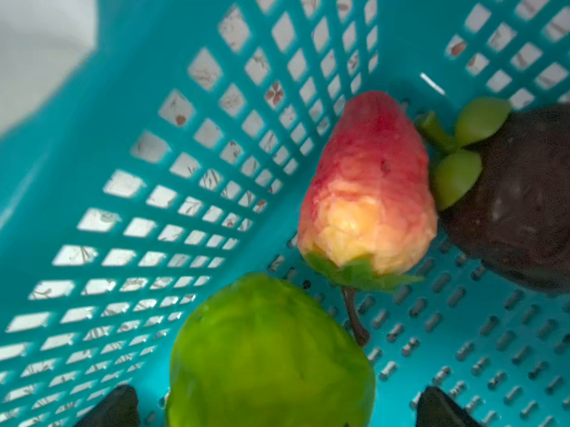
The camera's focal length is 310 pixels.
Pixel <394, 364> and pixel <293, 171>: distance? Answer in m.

Approximately 0.098 m.

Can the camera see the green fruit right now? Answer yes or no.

yes

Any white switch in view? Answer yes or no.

no

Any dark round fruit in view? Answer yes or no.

yes

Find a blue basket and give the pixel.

<33, 200>

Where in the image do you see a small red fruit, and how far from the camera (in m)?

<366, 185>, 0.089 m

